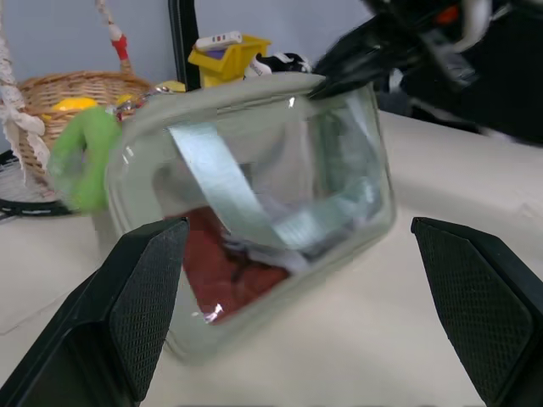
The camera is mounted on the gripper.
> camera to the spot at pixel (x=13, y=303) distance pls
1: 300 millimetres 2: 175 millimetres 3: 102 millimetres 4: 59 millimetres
1
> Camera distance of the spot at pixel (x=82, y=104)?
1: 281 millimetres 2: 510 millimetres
2
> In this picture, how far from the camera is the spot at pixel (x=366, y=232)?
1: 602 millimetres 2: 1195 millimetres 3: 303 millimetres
3
